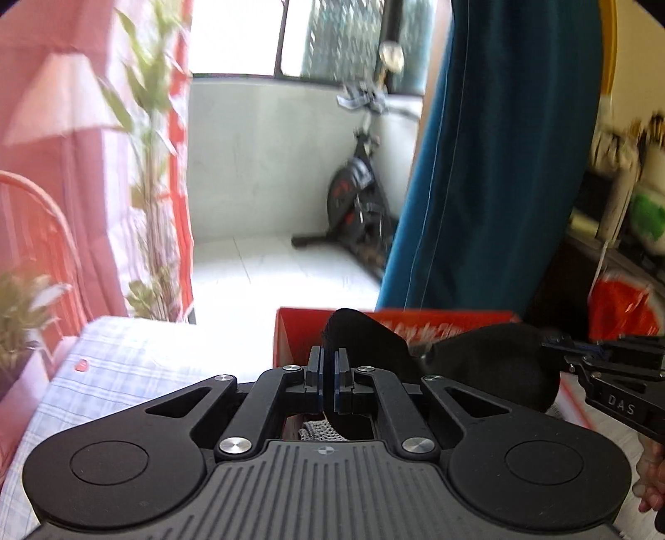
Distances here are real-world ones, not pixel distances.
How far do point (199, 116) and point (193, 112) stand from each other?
0.158ft

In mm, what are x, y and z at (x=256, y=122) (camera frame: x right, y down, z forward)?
(-436, -951, 1675)

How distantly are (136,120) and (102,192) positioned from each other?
0.579 feet

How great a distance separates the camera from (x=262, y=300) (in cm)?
140.2

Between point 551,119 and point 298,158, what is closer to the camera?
point 551,119

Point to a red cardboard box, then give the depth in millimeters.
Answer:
[295, 337], 335 millimeters

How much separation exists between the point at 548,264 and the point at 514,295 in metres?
0.087

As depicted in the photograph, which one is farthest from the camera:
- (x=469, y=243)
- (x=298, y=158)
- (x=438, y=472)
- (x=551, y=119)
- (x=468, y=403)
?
(x=298, y=158)

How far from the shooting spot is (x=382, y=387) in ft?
0.292

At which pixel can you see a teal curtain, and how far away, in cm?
(498, 166), 38.0 cm

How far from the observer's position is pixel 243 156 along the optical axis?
1.750 m

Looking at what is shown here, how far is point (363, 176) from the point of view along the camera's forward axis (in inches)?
60.50

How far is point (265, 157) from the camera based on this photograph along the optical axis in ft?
5.920

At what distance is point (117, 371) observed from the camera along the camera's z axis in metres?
0.346

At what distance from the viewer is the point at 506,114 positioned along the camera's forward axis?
33.7 cm

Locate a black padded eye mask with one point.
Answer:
[478, 365]

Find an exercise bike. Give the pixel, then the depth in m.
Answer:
(357, 195), 1.520 m

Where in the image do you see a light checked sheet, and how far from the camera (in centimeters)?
[125,374], 34.6 centimeters

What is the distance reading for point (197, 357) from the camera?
0.405 metres

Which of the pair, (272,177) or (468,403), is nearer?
(468,403)

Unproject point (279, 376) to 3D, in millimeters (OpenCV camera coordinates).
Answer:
(-16, 31, 96)

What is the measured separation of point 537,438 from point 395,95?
2052mm
